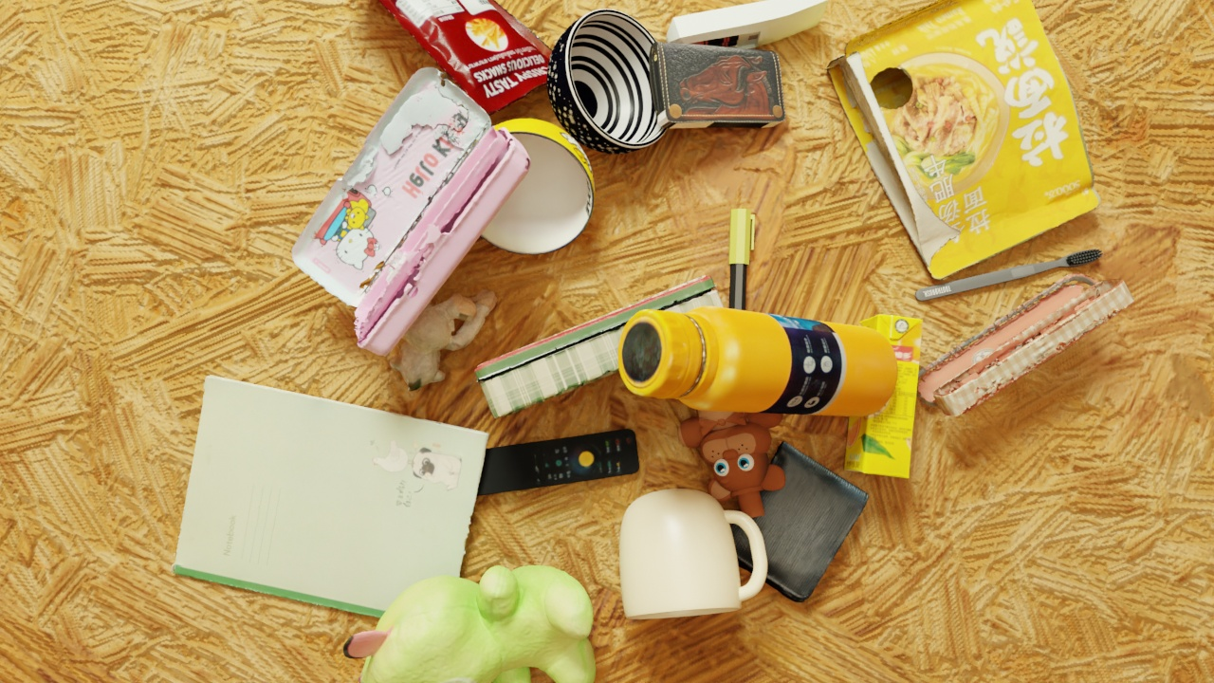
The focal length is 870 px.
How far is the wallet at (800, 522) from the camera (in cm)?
75.1
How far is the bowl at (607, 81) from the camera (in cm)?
76.3
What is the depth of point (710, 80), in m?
0.759
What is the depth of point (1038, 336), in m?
0.721
